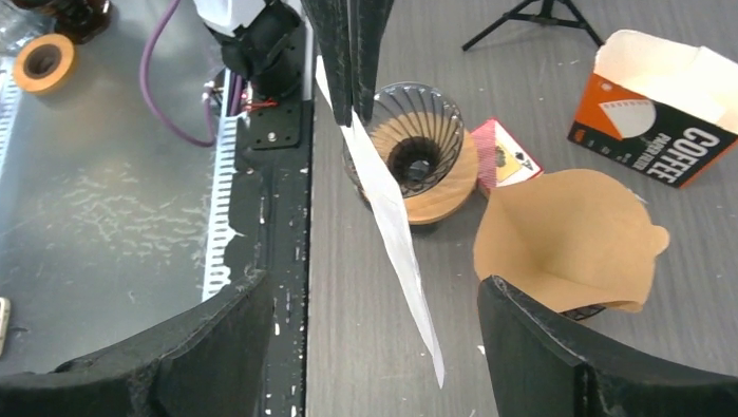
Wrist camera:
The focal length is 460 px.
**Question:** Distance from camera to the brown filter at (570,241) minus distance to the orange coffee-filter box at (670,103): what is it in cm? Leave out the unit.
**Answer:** -6

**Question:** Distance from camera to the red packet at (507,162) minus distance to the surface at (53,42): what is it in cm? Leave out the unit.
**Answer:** -19

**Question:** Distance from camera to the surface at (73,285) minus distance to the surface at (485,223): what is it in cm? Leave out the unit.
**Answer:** 29

